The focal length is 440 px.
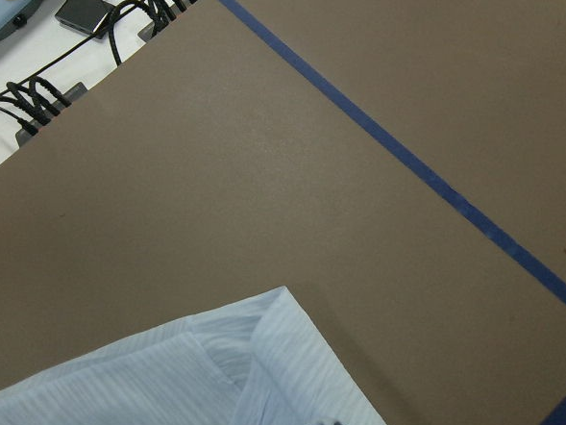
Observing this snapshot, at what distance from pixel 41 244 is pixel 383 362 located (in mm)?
264

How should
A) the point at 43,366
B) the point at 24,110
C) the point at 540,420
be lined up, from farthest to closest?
the point at 24,110 → the point at 43,366 → the point at 540,420

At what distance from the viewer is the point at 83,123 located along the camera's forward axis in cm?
37.1

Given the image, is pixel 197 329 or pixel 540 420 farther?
pixel 197 329

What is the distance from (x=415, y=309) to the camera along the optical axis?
0.907ft

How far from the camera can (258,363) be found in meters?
0.274

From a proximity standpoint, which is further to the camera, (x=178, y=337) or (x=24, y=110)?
(x=24, y=110)

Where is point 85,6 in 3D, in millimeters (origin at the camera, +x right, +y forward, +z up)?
(-241, 544, 251)

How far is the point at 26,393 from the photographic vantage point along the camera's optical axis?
30.1cm

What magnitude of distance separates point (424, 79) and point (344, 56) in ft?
0.211

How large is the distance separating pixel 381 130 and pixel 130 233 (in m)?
0.199

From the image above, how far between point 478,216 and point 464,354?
0.088 meters

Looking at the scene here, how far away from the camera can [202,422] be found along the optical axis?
0.903ft

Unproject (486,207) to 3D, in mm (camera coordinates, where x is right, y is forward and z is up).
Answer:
(134, 290, 3)

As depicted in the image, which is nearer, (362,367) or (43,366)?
(362,367)

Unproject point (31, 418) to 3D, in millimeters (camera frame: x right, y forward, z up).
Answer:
(-167, 296, -137)

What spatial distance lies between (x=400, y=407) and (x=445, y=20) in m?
0.281

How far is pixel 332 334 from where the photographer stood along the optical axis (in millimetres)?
280

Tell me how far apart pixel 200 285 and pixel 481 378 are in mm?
186

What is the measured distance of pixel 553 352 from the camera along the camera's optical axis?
0.255 m

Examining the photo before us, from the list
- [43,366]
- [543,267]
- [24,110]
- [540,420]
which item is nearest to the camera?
[540,420]

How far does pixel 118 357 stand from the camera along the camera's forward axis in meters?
0.299

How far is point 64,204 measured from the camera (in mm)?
349
